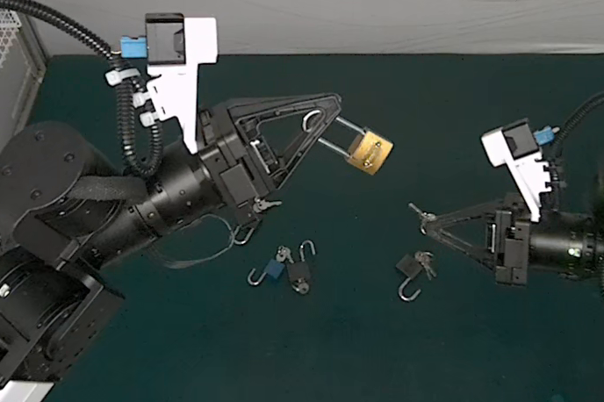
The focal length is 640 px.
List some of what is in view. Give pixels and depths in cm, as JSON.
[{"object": "dark padlock", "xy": [300, 282], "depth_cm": 94.2}]
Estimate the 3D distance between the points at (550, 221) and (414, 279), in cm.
38.4
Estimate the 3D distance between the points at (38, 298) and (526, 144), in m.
0.43
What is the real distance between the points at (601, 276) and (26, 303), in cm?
44.8
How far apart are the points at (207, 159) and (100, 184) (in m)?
0.07
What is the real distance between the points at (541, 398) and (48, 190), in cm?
73.0
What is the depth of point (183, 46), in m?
0.42
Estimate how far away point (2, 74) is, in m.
0.78
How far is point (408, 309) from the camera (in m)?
0.93
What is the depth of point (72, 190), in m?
0.36
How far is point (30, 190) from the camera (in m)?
0.37
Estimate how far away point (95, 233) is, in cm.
40.1
